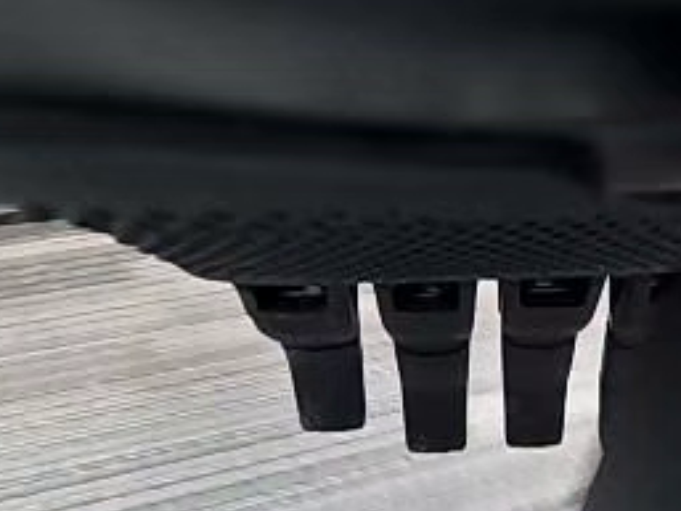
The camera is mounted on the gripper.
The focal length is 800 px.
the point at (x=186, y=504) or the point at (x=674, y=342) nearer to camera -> the point at (x=674, y=342)
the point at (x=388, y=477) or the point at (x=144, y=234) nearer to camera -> the point at (x=144, y=234)
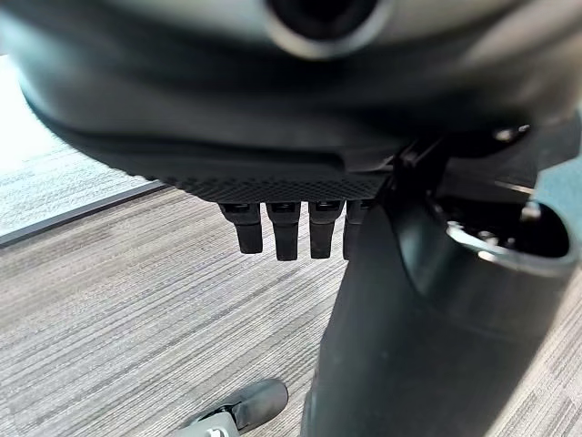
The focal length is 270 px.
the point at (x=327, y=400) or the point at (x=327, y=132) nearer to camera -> the point at (x=327, y=132)
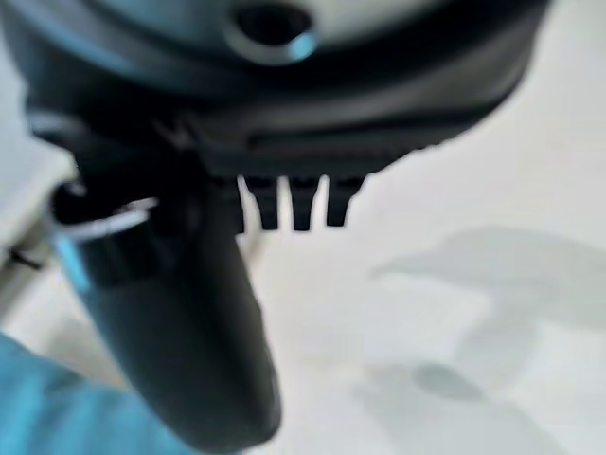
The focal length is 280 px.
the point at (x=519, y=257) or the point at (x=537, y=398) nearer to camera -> the point at (x=537, y=398)
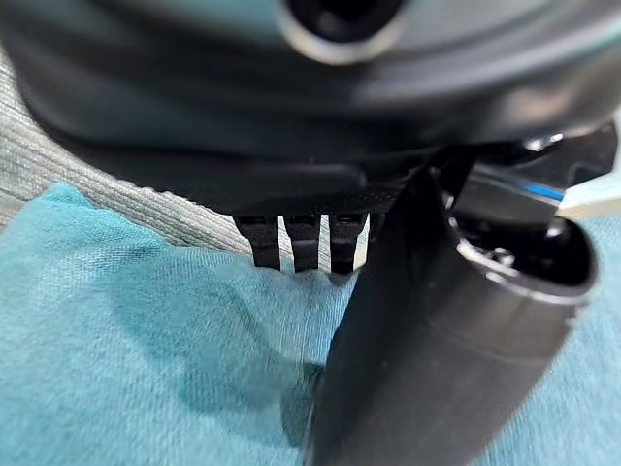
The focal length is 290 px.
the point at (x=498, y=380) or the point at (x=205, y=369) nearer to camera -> the point at (x=498, y=380)
